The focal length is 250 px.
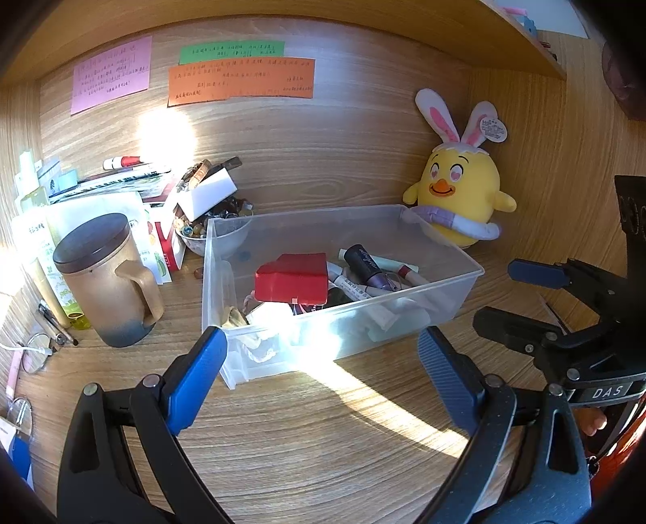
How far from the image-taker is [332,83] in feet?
0.98

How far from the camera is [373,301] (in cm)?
17.3

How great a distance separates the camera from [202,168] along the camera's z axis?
0.26 m

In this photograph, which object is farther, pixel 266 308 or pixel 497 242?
pixel 497 242

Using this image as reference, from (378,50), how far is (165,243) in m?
0.42

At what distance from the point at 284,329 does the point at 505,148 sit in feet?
1.48

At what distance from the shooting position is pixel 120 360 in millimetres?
172

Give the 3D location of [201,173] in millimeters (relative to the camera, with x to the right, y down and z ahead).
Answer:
(-142, -102, 255)

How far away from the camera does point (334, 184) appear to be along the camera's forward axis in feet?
1.31

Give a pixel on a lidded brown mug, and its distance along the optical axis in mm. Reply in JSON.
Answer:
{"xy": [109, 278], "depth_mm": 148}

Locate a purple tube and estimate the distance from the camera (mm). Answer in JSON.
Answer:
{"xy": [365, 262], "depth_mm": 268}

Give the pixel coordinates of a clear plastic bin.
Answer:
(464,278)

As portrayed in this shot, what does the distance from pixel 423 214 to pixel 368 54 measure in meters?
0.27

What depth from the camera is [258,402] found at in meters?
0.17

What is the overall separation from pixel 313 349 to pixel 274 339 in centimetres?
4.2

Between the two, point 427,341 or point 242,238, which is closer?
point 427,341

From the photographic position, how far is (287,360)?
18.3cm

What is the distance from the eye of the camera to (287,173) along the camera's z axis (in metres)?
0.36

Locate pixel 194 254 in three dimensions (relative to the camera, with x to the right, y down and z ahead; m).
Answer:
(-0.182, -0.008, 0.323)

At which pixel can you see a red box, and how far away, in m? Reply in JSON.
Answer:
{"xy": [291, 282], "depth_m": 0.181}

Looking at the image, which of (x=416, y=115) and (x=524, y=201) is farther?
(x=416, y=115)
